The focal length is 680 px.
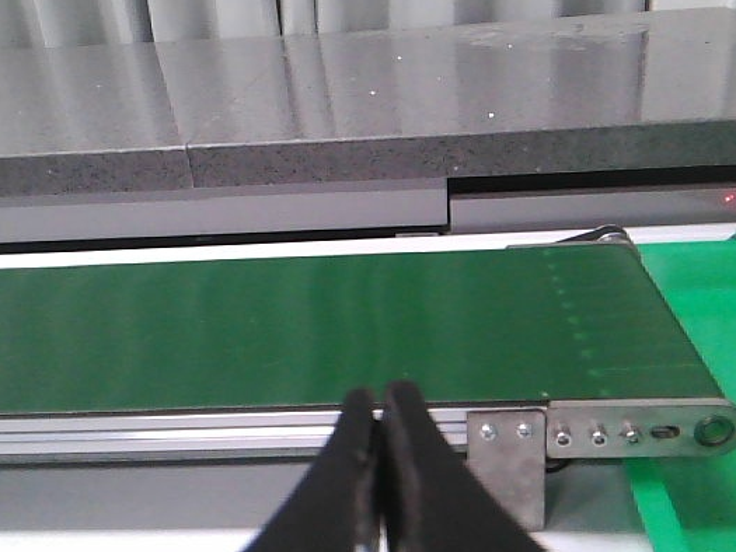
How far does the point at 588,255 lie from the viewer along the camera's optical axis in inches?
15.93

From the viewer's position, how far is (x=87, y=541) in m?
0.346

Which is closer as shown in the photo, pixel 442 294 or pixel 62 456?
pixel 62 456

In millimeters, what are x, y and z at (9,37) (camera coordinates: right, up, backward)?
(-555, 371, -1075)

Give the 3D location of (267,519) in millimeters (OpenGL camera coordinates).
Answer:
(-50, -120, -346)

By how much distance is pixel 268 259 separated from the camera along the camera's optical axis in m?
0.437

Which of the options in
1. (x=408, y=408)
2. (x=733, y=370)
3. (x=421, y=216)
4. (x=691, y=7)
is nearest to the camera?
(x=408, y=408)

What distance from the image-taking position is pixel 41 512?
365mm

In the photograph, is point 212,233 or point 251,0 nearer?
point 212,233

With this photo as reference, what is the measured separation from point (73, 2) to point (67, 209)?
0.570 m

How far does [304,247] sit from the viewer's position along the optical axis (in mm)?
616

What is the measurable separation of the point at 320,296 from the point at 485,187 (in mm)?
257

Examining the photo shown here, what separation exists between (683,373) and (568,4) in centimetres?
84.9

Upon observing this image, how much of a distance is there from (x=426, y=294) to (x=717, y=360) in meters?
0.184

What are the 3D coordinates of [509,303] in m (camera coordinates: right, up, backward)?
(0.076, -0.015, -0.368)

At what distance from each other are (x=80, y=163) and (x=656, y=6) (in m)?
0.823

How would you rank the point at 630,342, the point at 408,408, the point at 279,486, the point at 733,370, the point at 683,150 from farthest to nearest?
the point at 683,150
the point at 733,370
the point at 279,486
the point at 630,342
the point at 408,408

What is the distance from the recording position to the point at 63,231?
0.633 meters

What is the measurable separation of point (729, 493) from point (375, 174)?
35.6 centimetres

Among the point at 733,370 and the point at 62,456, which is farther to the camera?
the point at 733,370

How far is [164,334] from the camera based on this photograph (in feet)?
1.227

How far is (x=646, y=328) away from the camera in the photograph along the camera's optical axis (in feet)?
1.103

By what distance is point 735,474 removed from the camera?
1.097 feet
